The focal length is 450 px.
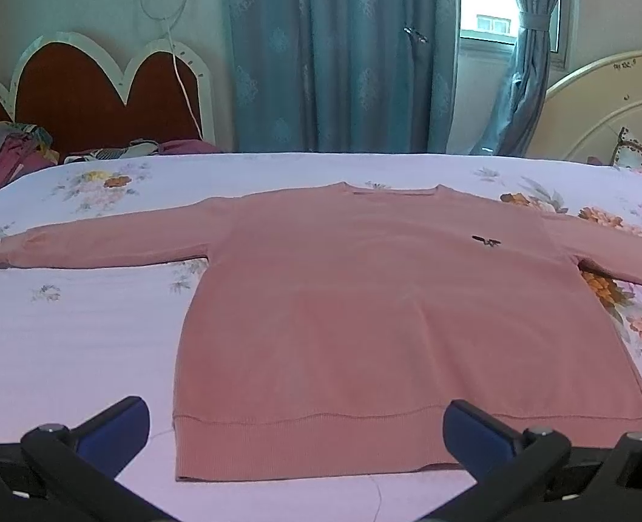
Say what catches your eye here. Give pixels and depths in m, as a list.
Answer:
- floral-sheeted bed [6, 339]: 0.429 m
- pink long-sleeved knit sweater [388, 309]: 0.482 m

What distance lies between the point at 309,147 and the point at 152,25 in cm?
85.2

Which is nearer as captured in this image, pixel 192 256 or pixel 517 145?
pixel 192 256

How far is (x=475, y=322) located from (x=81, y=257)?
1.731 ft

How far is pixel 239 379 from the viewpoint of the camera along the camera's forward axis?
0.39 m

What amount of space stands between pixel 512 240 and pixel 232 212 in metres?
0.43

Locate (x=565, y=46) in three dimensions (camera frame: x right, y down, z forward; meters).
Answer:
(1.015, -0.901, 1.511)

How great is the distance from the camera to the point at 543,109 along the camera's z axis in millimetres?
1572

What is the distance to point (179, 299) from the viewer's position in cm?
50.6

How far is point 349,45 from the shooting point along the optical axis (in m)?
1.54

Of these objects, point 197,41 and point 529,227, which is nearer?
point 529,227

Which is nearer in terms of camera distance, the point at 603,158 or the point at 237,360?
the point at 237,360

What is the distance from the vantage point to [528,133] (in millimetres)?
1581

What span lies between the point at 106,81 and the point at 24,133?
1.394 ft

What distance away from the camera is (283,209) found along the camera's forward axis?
2.303 feet

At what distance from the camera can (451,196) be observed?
74.7 centimetres

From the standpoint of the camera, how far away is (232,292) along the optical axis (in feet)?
1.68

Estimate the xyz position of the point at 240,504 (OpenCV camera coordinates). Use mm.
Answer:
(-58, 179, 294)
